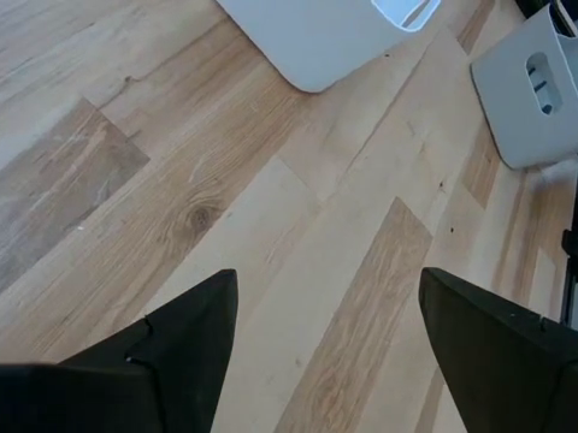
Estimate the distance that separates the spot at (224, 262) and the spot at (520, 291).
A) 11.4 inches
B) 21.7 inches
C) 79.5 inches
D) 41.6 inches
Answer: A) 11.4 inches
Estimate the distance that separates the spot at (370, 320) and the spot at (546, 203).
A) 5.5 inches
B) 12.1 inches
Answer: B) 12.1 inches
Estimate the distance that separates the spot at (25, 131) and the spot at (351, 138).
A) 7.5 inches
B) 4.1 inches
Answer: A) 7.5 inches
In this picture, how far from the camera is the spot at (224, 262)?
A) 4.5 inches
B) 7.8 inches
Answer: B) 7.8 inches
